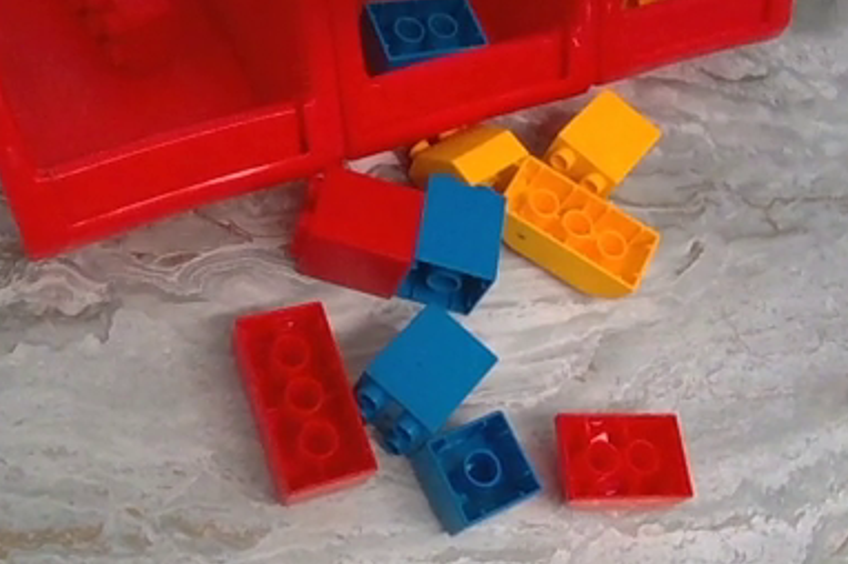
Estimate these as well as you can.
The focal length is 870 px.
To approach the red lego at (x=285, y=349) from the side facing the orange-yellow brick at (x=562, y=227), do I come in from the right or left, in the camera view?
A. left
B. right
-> B
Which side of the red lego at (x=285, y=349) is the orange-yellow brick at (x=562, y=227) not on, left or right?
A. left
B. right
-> A
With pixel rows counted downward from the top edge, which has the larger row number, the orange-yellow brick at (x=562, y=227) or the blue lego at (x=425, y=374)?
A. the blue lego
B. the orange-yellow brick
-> A
